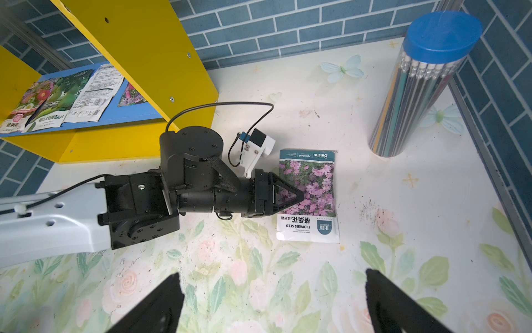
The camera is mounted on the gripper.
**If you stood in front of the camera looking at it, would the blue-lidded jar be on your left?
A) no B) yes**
B)

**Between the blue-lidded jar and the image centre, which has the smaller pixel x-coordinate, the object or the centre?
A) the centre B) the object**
A)

